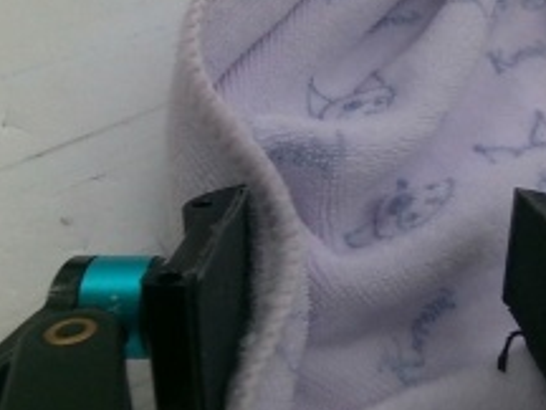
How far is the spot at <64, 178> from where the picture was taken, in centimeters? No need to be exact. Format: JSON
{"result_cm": 12}

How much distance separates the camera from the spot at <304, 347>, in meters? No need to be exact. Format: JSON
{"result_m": 0.09}

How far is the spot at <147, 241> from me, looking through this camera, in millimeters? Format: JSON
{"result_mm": 118}

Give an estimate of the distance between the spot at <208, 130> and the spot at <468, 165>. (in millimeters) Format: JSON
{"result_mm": 64}

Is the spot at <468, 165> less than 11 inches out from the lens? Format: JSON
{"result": true}

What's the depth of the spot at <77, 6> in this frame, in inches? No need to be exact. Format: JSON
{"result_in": 6}

